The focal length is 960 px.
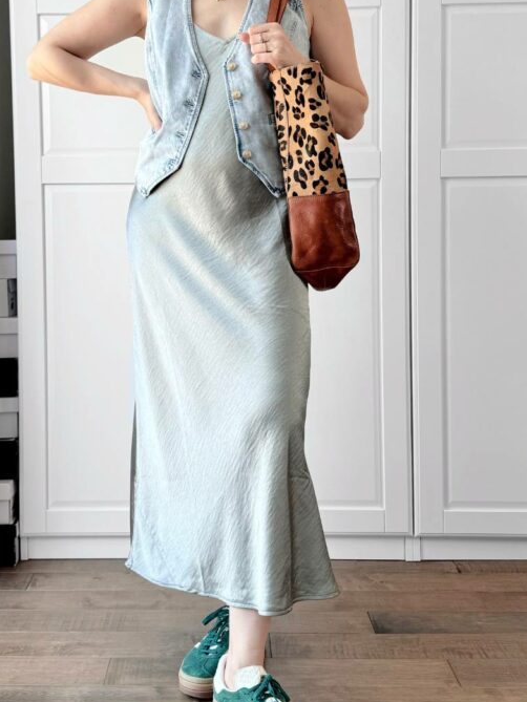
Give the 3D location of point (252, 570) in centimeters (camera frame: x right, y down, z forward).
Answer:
(-2, 35, 155)

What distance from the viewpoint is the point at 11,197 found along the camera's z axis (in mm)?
2915

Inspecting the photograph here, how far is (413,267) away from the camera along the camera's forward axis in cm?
243

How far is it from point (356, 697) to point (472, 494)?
0.87 meters

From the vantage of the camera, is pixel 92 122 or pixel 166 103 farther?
pixel 92 122

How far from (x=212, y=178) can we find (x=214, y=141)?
0.06m

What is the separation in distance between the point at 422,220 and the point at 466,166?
0.17 m

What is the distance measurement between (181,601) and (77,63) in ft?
4.02

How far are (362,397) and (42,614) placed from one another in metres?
0.93

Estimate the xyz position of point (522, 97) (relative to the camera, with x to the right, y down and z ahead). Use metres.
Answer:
(0.64, -0.63, 2.37)

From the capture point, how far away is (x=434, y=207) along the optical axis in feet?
7.89

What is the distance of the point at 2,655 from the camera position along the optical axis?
1931 mm

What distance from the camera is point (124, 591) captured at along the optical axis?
229 centimetres

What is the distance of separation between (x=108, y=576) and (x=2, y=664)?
529mm

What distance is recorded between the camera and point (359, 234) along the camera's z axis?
7.92 feet

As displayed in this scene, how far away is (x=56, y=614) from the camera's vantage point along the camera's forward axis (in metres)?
2.15

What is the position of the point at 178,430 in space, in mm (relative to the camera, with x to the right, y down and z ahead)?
(-141, 132, 1613)

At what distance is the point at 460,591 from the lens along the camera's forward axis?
2.30 meters

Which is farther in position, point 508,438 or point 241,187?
point 508,438

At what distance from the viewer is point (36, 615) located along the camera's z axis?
214 cm

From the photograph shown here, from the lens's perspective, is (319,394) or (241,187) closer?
(241,187)
